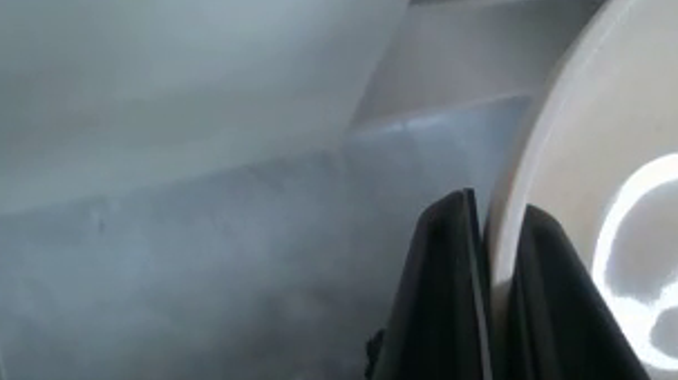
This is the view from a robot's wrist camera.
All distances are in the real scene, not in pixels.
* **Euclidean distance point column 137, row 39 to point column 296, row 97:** 8.5 in
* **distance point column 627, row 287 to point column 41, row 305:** 33.8 in
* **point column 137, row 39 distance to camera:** 19.7 in
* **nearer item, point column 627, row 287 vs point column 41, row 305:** point column 627, row 287
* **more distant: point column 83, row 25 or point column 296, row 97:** point column 296, row 97
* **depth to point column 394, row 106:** 35.2 in
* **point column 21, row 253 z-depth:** 35.9 in
